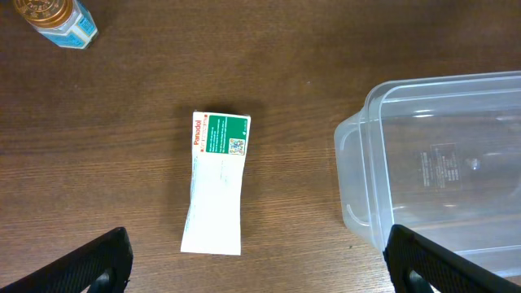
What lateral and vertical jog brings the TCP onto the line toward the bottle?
left: 16.5 cm and up: 7.3 cm

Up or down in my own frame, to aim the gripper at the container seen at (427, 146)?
down

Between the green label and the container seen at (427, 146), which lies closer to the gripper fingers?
the green label

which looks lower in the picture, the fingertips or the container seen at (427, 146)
the fingertips

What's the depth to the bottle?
21.3 cm

